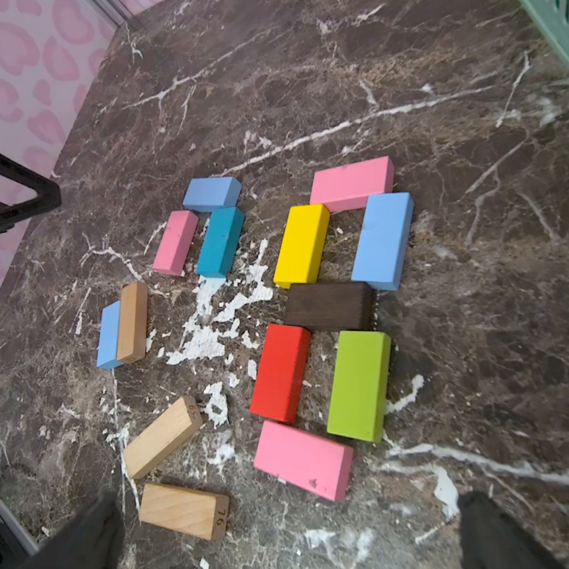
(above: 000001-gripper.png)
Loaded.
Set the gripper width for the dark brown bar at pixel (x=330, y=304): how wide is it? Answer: 0.032m
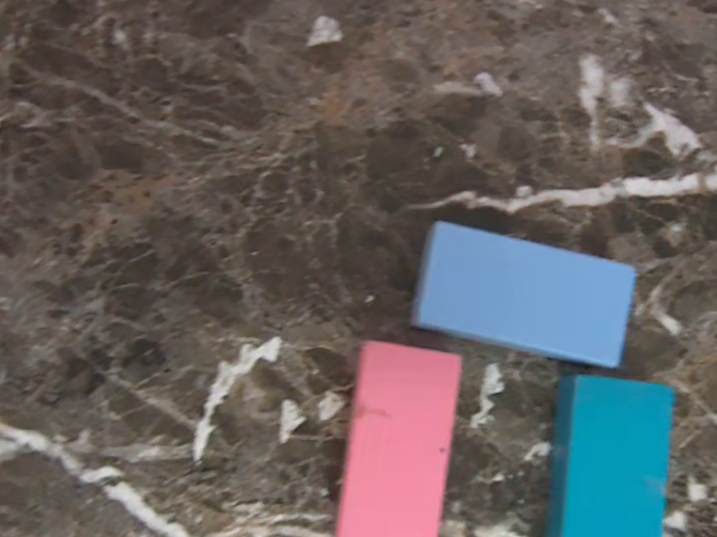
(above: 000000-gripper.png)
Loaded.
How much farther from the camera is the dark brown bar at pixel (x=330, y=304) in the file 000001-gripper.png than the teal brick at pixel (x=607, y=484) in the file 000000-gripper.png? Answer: 0.050m
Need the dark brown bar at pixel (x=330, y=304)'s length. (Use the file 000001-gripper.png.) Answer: 0.063m
